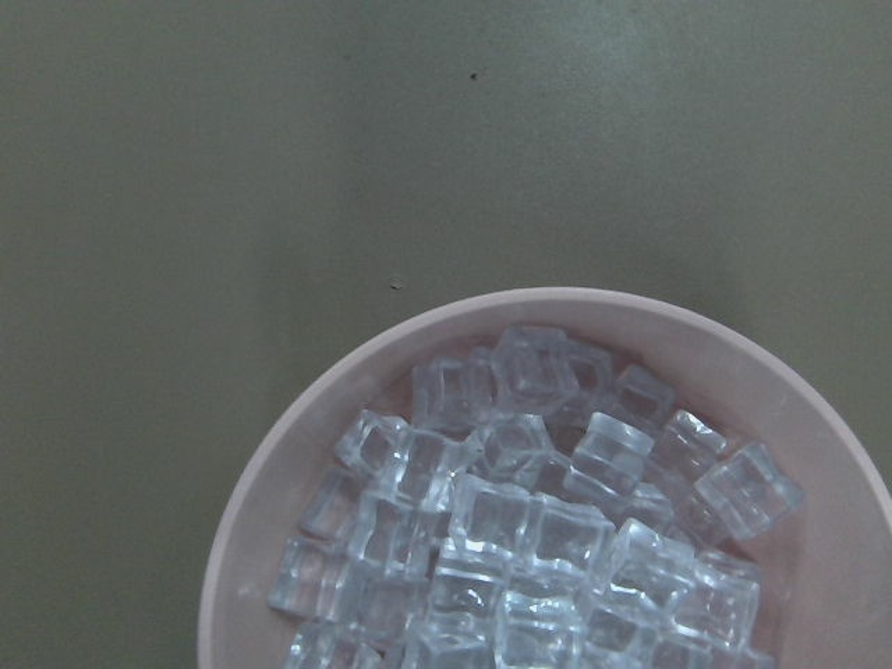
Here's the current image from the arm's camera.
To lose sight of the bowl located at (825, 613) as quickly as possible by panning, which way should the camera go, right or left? left
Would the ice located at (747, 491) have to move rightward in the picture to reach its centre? no
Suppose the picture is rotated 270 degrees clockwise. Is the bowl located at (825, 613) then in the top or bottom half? top
